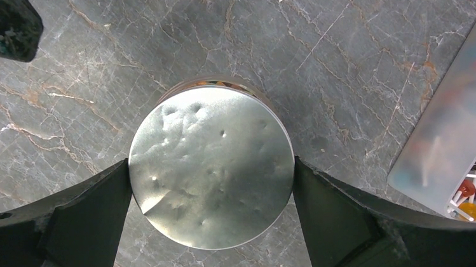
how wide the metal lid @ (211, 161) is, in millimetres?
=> 80 millimetres
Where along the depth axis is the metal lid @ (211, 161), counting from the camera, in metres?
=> 0.132 metres
